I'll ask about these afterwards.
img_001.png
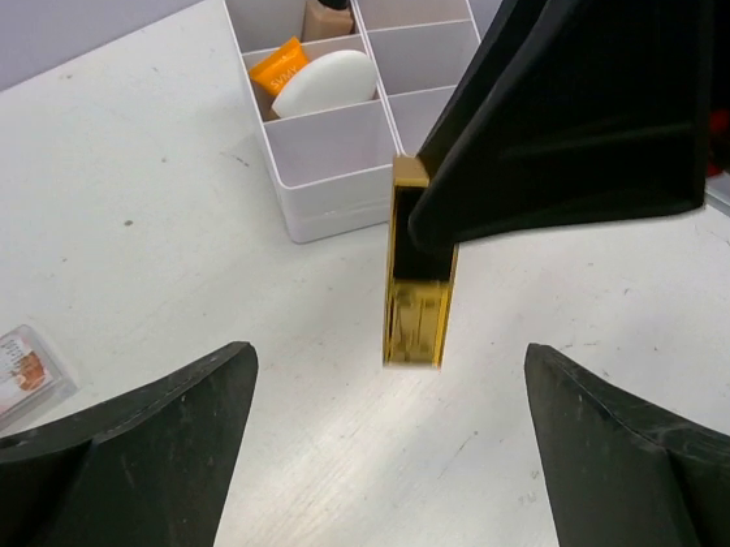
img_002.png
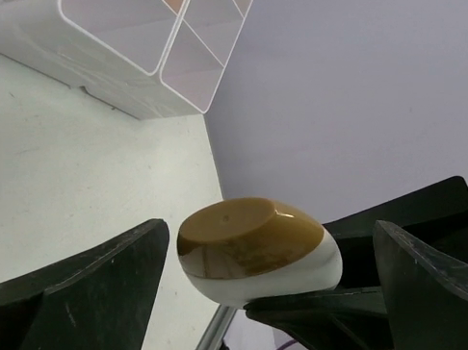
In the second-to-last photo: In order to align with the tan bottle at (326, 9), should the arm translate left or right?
left
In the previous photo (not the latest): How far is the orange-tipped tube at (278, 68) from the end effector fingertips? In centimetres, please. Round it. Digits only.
31
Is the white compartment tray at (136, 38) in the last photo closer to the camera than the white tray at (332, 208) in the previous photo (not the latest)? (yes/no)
Yes
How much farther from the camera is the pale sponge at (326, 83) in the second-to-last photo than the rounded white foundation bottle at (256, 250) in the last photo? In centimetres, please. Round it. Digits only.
24
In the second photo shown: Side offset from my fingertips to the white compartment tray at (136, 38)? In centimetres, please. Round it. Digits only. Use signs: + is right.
-11
